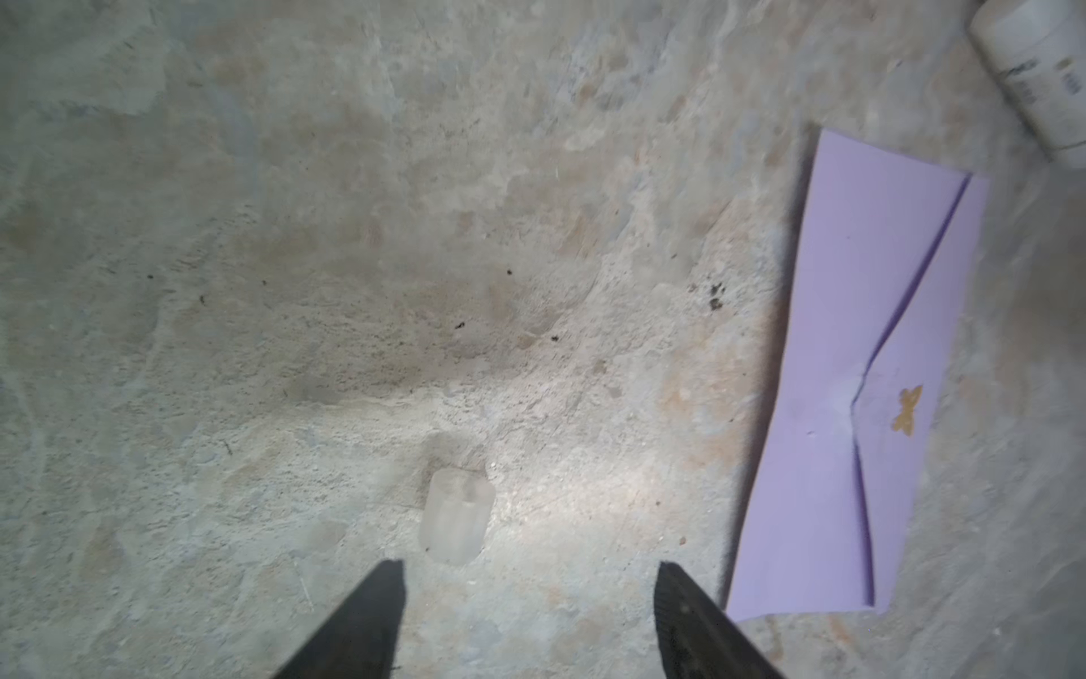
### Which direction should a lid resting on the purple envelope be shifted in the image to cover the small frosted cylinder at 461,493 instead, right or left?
left

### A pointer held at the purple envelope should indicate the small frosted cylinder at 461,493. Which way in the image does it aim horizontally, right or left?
left

